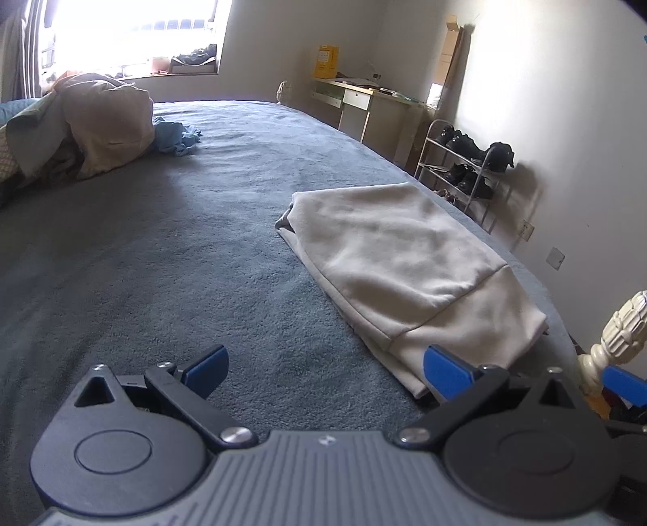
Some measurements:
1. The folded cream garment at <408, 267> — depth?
About 0.310 m
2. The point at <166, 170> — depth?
About 0.512 m
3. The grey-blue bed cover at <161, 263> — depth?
About 0.303 m
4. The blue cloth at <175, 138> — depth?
About 0.574 m
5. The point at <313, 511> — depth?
About 0.040 m
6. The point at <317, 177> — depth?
About 0.597 m
